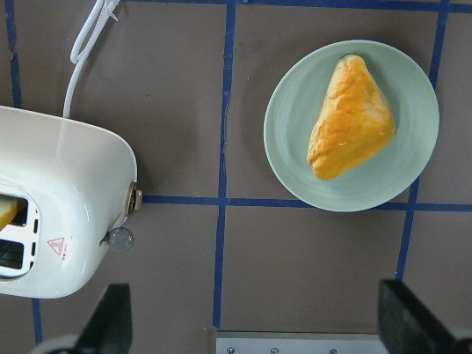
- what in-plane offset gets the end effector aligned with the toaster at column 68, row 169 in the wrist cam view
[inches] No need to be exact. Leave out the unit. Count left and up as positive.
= [6, 1]
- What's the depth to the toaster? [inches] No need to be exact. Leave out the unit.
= 14
